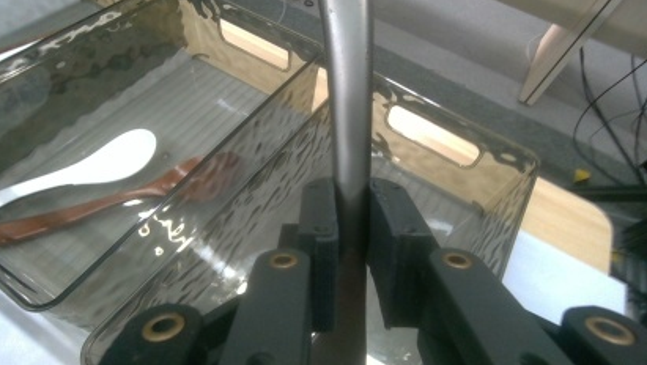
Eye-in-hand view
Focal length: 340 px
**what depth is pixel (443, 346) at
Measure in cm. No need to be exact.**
6

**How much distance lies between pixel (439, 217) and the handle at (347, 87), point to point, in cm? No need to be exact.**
24

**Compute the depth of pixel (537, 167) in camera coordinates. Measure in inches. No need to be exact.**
9

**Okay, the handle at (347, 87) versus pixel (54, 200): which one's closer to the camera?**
handle at (347, 87)

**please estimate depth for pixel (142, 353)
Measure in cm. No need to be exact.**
5

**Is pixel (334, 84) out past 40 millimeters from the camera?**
yes

